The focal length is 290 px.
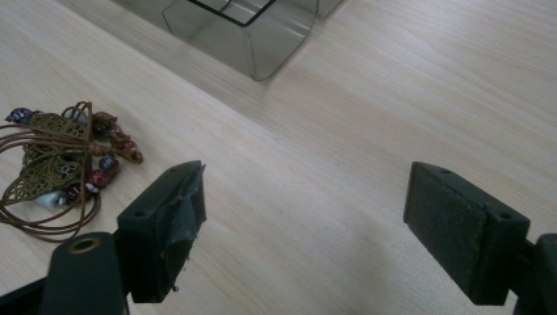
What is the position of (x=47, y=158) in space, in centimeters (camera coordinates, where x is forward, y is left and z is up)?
(13.2, 10.7, 0.0)

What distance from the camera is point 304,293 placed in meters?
0.114

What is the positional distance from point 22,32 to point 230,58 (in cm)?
15.0

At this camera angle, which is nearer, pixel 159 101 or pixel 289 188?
pixel 289 188

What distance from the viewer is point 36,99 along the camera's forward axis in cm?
16.2

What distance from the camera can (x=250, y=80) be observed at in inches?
6.34

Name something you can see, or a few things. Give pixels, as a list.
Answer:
- brown beaded cord ornament (57, 163)

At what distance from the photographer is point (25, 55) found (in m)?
0.178

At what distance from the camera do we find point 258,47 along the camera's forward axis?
0.131 m

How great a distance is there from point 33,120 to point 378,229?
175 mm

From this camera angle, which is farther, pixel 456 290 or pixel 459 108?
pixel 459 108

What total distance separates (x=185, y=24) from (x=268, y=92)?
0.187 feet

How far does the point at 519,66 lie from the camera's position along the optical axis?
0.160 meters

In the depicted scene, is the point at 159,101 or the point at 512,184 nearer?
the point at 512,184

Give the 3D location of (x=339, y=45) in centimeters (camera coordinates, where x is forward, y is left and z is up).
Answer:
(17.1, -3.7, 6.7)

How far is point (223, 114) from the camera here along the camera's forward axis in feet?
0.499

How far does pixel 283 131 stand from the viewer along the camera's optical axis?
14.6cm

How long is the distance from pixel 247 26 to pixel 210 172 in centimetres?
6.7
